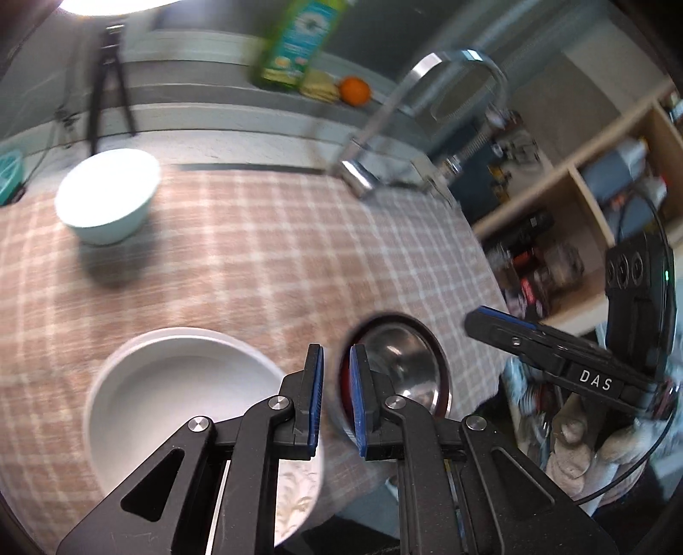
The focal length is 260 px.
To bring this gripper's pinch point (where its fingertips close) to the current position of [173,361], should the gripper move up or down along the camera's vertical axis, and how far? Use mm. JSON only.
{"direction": "down", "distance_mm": 23}

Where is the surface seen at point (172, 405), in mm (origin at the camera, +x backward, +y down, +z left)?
(-171, 102, 138)

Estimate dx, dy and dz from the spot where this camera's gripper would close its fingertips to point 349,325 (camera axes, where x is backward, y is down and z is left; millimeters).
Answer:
(-173, 14, -15)

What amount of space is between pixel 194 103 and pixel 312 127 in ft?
0.765

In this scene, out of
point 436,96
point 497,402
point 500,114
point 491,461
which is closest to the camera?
point 491,461

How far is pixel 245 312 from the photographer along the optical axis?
244 mm

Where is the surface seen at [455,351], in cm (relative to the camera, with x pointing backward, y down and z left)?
(-39.2, 11.3, -19.5)

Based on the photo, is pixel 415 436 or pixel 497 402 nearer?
pixel 415 436

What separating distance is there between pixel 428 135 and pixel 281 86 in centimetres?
44.6

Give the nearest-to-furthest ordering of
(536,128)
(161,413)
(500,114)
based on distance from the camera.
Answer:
(161,413) < (500,114) < (536,128)

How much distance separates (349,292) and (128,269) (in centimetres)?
25.2

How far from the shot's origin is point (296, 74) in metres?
0.327

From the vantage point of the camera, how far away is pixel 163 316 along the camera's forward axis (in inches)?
7.86

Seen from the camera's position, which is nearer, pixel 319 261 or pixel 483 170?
pixel 319 261

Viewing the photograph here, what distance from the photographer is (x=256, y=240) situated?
0.282 m

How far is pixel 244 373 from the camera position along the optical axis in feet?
0.601

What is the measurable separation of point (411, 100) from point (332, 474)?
2.772 feet

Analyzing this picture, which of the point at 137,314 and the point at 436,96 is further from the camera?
the point at 436,96

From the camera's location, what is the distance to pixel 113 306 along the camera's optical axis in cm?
17.5

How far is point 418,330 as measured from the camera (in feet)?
0.837

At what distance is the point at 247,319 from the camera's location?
0.795ft

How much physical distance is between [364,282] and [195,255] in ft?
0.684

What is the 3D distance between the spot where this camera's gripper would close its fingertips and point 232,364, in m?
0.096

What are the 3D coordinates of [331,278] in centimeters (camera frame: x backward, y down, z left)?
(-31.6, -0.6, 0.6)

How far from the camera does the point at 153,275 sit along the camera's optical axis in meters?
0.207

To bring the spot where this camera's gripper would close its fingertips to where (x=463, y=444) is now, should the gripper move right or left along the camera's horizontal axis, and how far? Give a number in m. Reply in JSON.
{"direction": "right", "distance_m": 0.037}

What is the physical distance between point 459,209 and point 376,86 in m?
0.395
